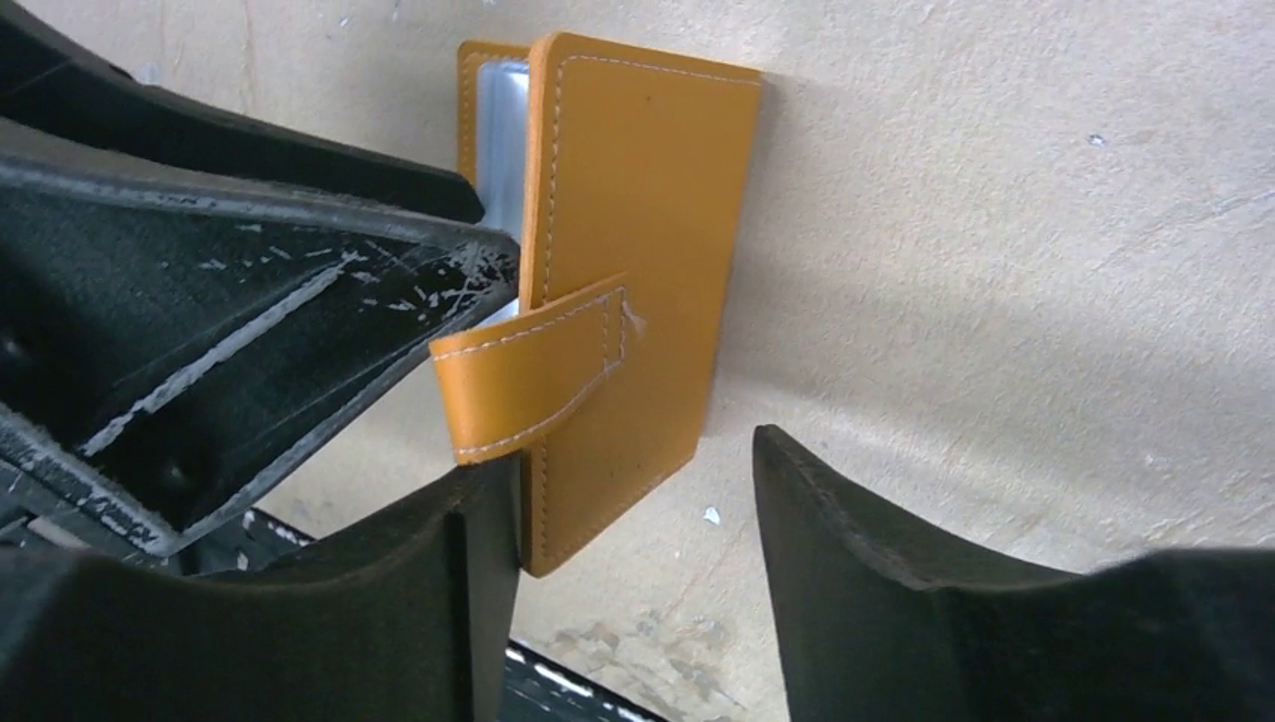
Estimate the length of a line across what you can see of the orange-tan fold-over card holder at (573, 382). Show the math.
Real size: about 9.8 cm
Edge pixels: (525, 565), (615, 44)
Size in pixels = sqrt((615 - 525)^2 + (565 - 44)^2) = 529 px
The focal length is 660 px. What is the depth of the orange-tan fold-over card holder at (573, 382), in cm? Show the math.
Depth = focal length * real size / size in pixels = 660 * 9.8 / 529 = 12.2 cm
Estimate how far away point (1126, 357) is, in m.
0.147
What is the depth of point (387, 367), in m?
0.126
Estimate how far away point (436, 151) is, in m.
0.199
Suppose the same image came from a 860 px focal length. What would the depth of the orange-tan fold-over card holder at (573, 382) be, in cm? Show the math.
Depth = focal length * real size / size in pixels = 860 * 9.8 / 529 = 15.9 cm
